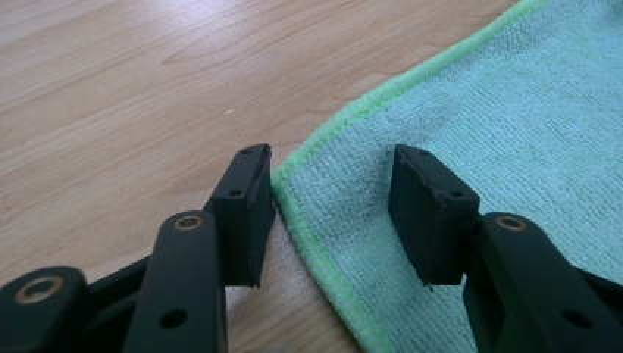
So which is further, the point at (325, 327) or the cloth @ (515, 111)? cloth @ (515, 111)
Quick one: depth of the point at (384, 268)? Answer in millimetres. 90
Using depth, how far is the cloth @ (515, 111) from the point at (384, 268)? Answer in millimetres. 77
The point at (490, 183) is how far from the point at (31, 109)? Answer in millimetres. 170
